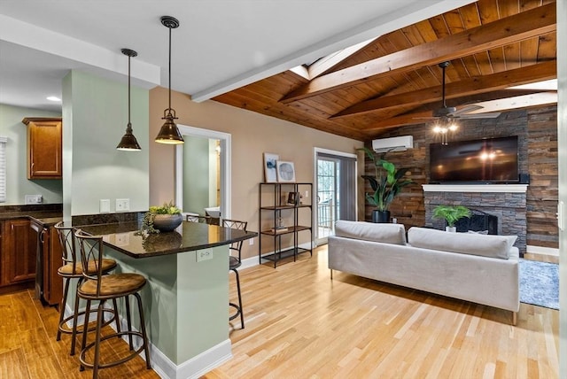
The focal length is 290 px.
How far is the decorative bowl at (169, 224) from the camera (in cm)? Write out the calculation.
Edge pixels: (152, 222), (182, 221)
Real span ≈ 23.0 cm
Span in the image = √((182 − 152)² + (222 − 221)²) = 30 px
Distance from the camera = focal length × real span ÷ span in the image = 290 × 23.0 ÷ 30 = 222.3 cm
